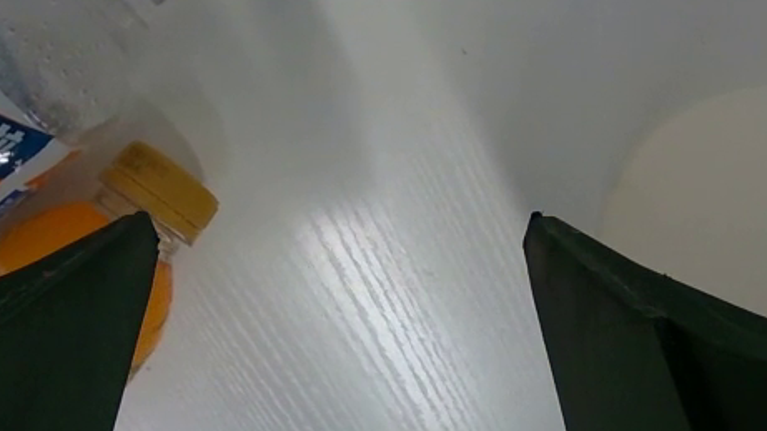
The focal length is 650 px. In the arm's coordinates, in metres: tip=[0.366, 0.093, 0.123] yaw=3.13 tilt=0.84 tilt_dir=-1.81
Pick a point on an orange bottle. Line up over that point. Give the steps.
Orange bottle: at (140, 180)
Where the gripper would land: (277, 179)
Gap right in the picture ≈ -0.049 m
Gap up in the picture ≈ 0.004 m
Picture right, in the arm's axes = (cos(yaw), sin(yaw)) = (cos(3.13), sin(3.13)) = (-1.000, 0.012)
Picture up, in the arm's axes = (-sin(yaw), cos(yaw)) = (-0.012, -1.000)
Move = gap right × picture right + gap up × picture up = -0.049 × (-1.000, 0.012) + 0.004 × (-0.012, -1.000) = (0.049, -0.005) m
New position = tip + move = (0.366, 0.093) + (0.049, -0.005) = (0.415, 0.088) m
Distance to move = √(0.049² + (-0.005)²) = 0.049 m
Lined up before moving (within 0.02 m)? 0.049 ≥ 0.02, so no
